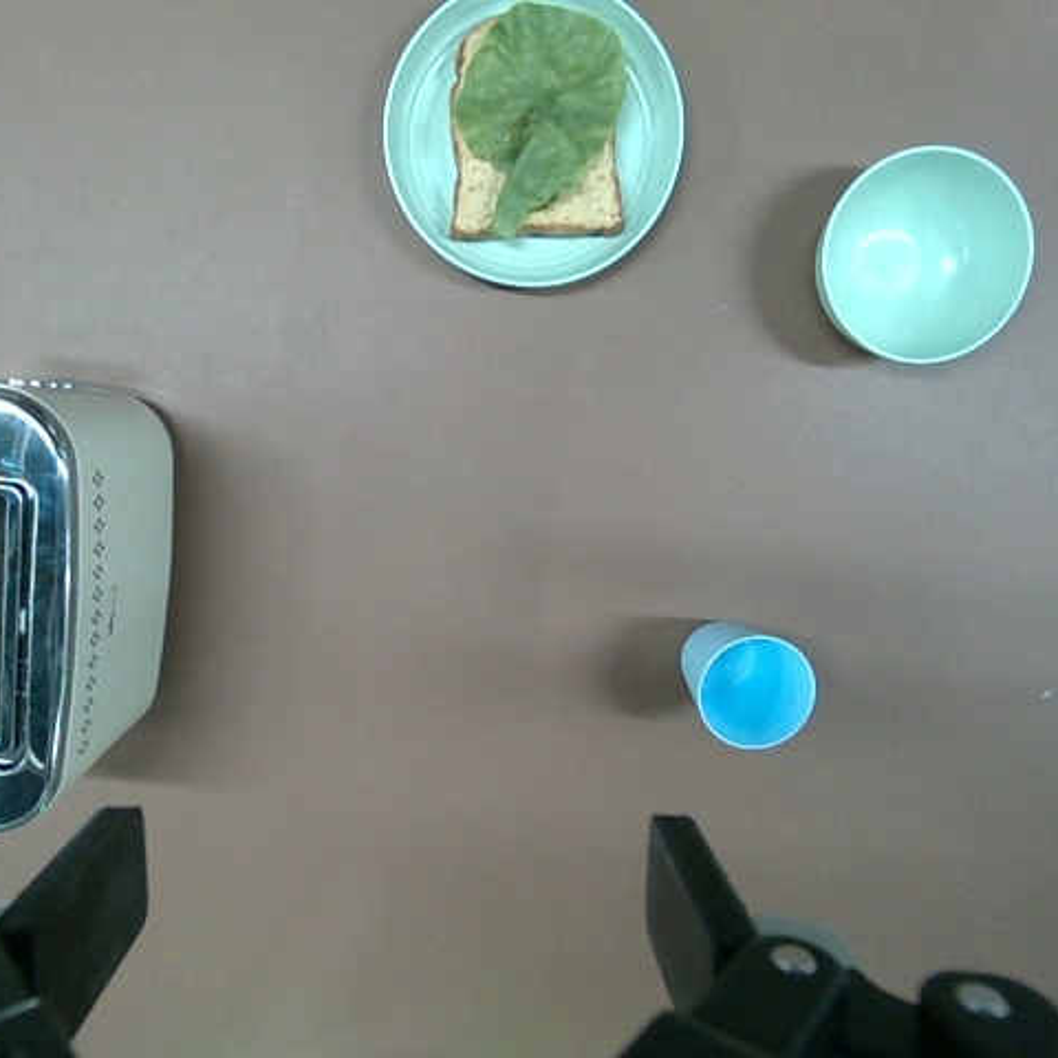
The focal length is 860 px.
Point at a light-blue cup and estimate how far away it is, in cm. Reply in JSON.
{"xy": [750, 682], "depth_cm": 60.9}
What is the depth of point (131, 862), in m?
0.145
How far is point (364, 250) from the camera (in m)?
0.597
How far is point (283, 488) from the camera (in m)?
0.622
